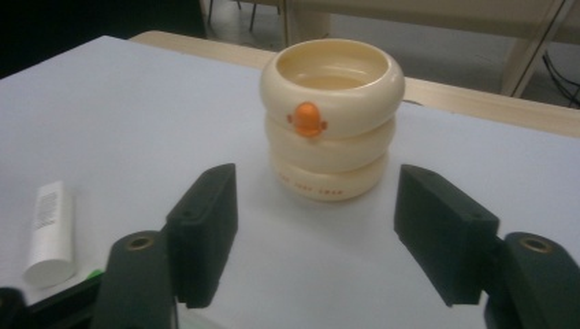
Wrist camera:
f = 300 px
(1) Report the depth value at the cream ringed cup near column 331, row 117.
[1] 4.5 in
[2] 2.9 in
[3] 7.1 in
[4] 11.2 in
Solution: [3]
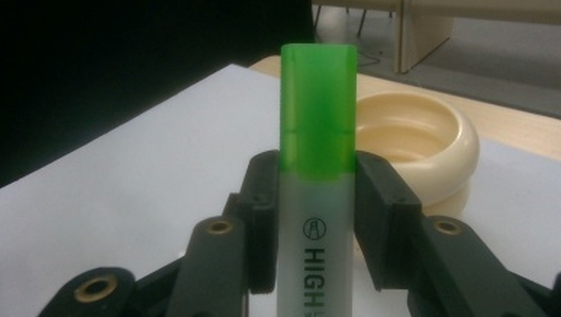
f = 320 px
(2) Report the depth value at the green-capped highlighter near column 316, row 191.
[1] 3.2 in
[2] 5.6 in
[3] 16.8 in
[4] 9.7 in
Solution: [1]
